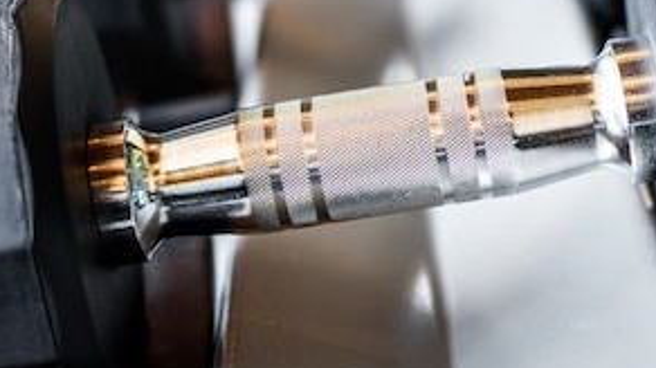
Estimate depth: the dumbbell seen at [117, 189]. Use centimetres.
Its depth is about 51.9 centimetres.
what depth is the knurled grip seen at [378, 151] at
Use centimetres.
52.6 centimetres or so.
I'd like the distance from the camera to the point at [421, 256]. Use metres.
Roughly 0.583 metres.
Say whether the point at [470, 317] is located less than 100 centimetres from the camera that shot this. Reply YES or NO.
YES
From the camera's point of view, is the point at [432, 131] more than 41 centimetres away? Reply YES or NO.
YES
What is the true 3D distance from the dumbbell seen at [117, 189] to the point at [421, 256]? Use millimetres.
Looks like 104 millimetres.
